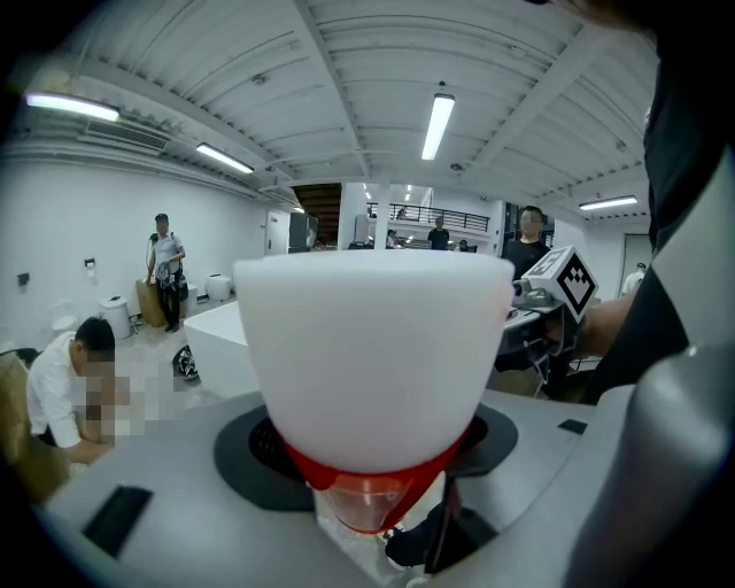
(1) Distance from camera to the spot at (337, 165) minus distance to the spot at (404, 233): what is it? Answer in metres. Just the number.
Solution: -5.23
